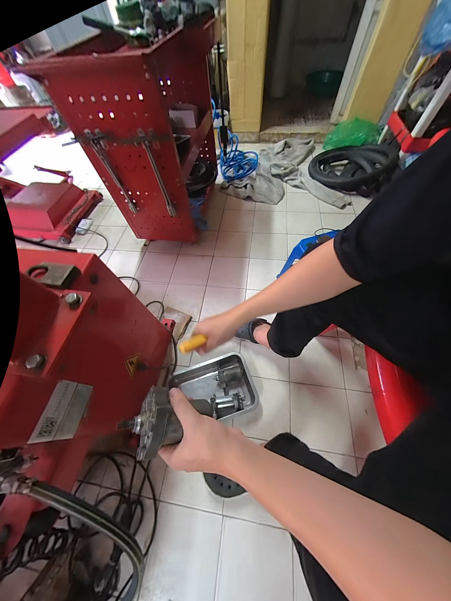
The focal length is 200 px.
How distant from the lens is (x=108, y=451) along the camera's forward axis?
67.5 centimetres

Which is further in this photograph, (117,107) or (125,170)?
(125,170)

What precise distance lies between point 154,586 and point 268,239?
1373 millimetres

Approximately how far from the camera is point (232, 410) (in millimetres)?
696

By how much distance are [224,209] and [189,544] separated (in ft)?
4.965

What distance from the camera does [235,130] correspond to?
72.55 inches

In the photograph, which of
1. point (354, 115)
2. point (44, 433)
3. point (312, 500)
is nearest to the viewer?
point (312, 500)

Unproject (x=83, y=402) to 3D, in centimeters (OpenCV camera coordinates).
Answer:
(-31.2, 22.3, 42.9)

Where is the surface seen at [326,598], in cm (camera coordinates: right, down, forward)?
(11.2, 32.9, 21.6)

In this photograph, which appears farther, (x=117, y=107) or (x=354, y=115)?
(x=354, y=115)

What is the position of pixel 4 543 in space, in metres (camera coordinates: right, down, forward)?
(-0.375, 0.412, 0.331)

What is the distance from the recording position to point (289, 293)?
13.94 inches

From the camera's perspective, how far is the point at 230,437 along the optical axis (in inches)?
9.18

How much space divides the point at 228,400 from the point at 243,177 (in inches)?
57.79

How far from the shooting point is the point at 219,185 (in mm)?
1457

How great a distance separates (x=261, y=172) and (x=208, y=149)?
416 millimetres

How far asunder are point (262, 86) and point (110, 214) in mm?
1724

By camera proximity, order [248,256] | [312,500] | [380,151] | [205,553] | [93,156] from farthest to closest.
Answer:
1. [380,151]
2. [248,256]
3. [93,156]
4. [205,553]
5. [312,500]

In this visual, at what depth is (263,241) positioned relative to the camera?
1.143 meters

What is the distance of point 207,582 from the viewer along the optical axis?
547 millimetres

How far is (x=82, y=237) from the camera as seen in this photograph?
4.191 ft

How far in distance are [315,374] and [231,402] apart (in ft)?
1.146

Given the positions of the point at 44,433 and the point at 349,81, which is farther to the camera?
the point at 349,81
